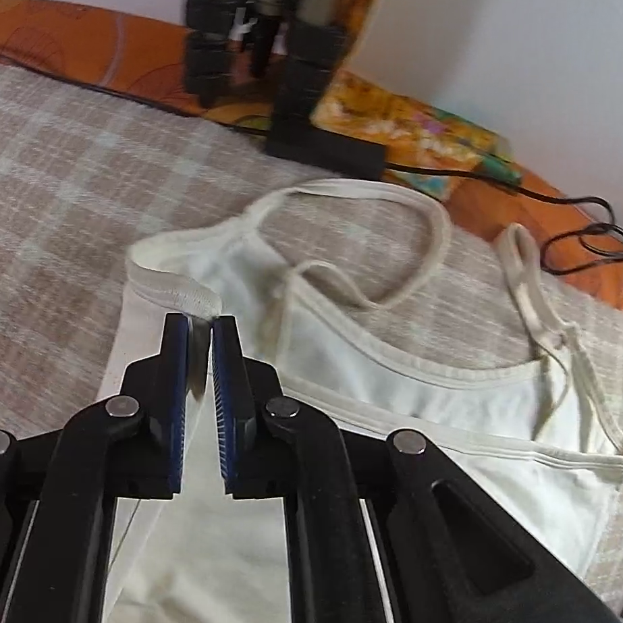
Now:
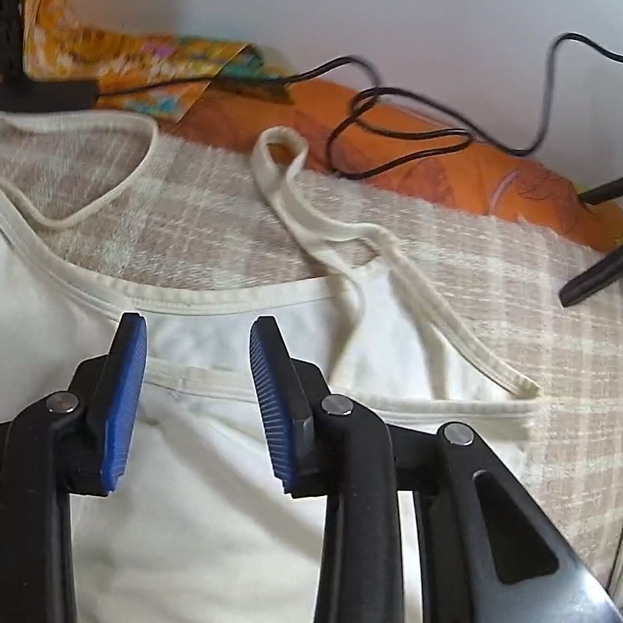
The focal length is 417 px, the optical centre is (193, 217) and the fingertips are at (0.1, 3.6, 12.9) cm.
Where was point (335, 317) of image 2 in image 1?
[542, 391]
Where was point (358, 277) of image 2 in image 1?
[557, 360]
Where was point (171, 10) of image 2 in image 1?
[436, 82]
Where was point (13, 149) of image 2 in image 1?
[309, 208]
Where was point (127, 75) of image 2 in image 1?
[398, 141]
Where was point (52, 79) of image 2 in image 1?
[333, 130]
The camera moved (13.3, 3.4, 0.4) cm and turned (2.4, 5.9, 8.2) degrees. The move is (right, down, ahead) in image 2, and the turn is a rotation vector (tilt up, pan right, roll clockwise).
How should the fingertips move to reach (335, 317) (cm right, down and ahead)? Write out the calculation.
Same point in image 1: (542, 391)
Lens distortion: too large to triangulate
Depth ~ 17.0 cm
Right of the camera ~ 6.2 cm
Down from the camera ~ 4.4 cm
From the fingertips = (right, down, depth) - fingertips = (6.2, 4.4, 17.0) - (0.1, 3.6, 12.9) = (6.1, 0.8, 4.1) cm
Would closing now pinch that exact spot? no
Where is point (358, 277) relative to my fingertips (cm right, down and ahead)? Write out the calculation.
Same point in image 1: (557, 360)
Lens distortion: too large to triangulate
Depth ~ 17.9 cm
Right of the camera ~ 7.5 cm
Down from the camera ~ 2.8 cm
From the fingertips = (right, down, depth) - fingertips = (7.5, 2.8, 17.9) - (0.1, 3.6, 12.9) = (7.4, -0.8, 5.0) cm
Would closing now pinch that exact spot? no
